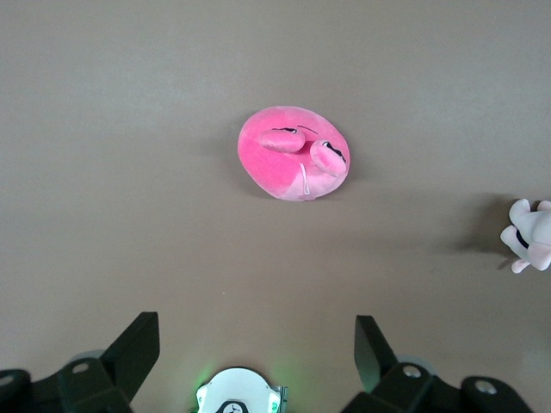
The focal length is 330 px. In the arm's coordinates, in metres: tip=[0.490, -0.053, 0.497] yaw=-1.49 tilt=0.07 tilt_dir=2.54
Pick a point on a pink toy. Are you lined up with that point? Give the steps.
Pink toy: pixel (291, 151)
Spot straight below the gripper: (284, 206)
Offset right in the image: about 0.016 m
Offset up in the image: about 0.100 m
Image right, in the arm's axes = (cos(yaw), sin(yaw)) = (cos(-1.49), sin(-1.49)) = (0.081, -0.997)
Image up, in the arm's axes = (-sin(yaw), cos(yaw)) = (0.997, 0.081)
Move = offset right * image right + offset up * image up = 0.016 * (0.081, -0.997) + 0.100 * (0.997, 0.081) = (0.101, -0.008) m
Goal = tip + move = (0.490, -0.053) + (0.101, -0.008) = (0.591, -0.061) m
Distance to move = sqrt(0.101^2 + (-0.008)^2) = 0.101 m
Lined up (within 0.02 m)? 0.101 >= 0.02, so no
